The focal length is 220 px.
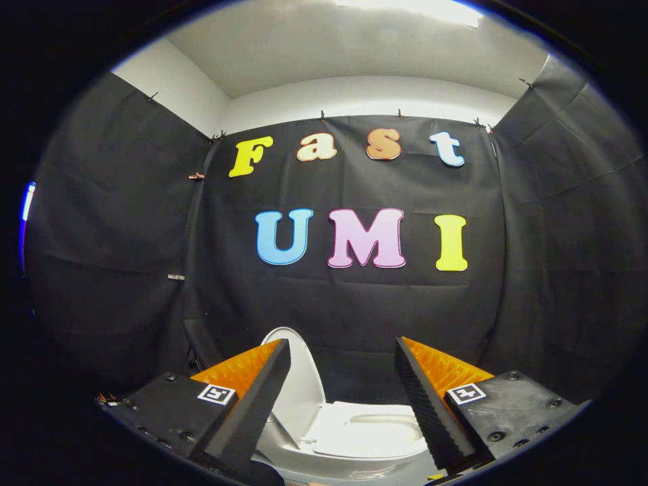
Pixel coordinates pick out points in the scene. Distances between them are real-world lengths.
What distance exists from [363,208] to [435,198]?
0.368 meters

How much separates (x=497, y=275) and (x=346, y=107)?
1.567 meters

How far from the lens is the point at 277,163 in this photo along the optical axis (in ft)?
4.001

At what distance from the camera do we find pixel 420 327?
0.810 meters

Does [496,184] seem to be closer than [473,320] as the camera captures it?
No

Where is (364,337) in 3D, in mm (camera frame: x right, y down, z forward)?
(166, 462, 849)

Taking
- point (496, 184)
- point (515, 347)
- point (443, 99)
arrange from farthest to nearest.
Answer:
point (443, 99) > point (496, 184) > point (515, 347)

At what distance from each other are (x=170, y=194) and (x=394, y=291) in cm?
139.1

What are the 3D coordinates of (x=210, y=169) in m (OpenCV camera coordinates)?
(-0.810, -0.594, 1.348)

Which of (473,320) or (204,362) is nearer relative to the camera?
(473,320)

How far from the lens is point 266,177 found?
1.201 meters

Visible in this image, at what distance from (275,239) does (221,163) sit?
843 millimetres

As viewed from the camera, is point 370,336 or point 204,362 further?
point 204,362

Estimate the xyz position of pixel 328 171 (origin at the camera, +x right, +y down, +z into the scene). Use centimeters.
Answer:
(1.7, -44.2, 113.0)

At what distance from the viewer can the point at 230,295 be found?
1053 mm

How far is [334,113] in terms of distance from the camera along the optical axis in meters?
1.329

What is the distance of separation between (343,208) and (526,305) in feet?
3.381

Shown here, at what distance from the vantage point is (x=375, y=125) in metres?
1.201

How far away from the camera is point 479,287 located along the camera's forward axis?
2.628ft

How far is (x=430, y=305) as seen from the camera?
0.825 meters

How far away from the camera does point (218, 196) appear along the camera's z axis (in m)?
1.244

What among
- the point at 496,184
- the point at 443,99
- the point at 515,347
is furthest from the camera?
the point at 443,99

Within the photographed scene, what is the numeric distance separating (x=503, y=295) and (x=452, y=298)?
0.298 meters
